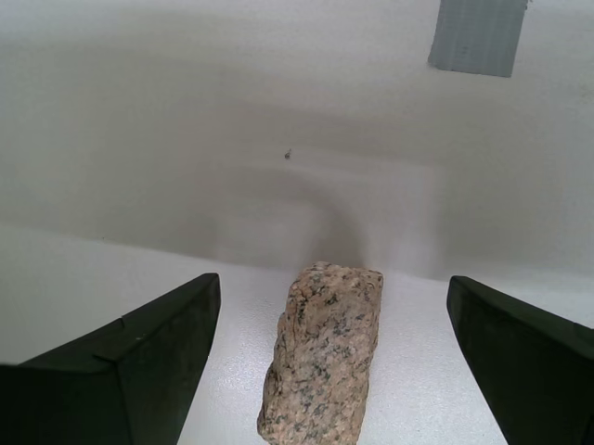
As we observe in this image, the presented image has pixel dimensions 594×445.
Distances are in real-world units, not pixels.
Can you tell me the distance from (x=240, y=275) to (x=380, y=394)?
0.064 m

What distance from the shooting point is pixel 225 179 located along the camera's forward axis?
12.0 cm

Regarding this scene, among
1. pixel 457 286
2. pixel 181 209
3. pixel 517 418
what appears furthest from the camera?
pixel 181 209

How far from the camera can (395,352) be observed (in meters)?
0.123

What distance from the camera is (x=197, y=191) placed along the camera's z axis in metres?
0.122

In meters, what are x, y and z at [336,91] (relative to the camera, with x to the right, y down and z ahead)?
(0.010, -0.042, 0.114)

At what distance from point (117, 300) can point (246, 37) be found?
0.331ft

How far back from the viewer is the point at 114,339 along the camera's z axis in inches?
2.55

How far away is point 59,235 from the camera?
0.420ft

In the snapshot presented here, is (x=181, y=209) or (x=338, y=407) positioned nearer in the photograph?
(x=338, y=407)

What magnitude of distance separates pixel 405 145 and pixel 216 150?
0.061 meters

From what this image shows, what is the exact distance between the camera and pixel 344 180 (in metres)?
0.117

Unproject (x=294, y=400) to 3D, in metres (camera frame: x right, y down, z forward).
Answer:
(-0.002, 0.042, 0.087)

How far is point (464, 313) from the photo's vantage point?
96 millimetres

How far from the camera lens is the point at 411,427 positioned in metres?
0.125

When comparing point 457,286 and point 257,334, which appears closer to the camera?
point 457,286

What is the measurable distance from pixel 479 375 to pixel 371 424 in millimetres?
53

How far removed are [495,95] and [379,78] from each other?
3.6cm

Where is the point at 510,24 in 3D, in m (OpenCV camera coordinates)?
(0.062, -0.060, 0.107)

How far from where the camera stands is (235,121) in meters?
0.118

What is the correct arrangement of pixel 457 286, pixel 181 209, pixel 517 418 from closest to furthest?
pixel 517 418 → pixel 457 286 → pixel 181 209

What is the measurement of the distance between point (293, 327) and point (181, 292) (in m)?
0.029

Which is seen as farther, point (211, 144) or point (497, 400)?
point (211, 144)
